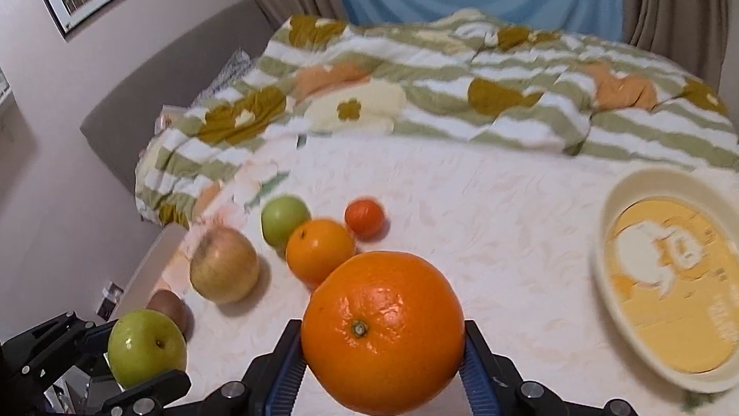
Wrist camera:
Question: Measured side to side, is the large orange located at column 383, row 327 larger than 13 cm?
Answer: nope

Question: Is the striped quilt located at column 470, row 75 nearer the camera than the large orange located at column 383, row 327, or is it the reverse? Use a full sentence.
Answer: Between the large orange located at column 383, row 327 and the striped quilt located at column 470, row 75, the nearer to the camera turns out to be the large orange.

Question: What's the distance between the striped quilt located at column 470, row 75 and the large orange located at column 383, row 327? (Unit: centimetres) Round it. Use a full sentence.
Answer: The real-world distance between the striped quilt located at column 470, row 75 and the large orange located at column 383, row 327 is approximately 76 cm.

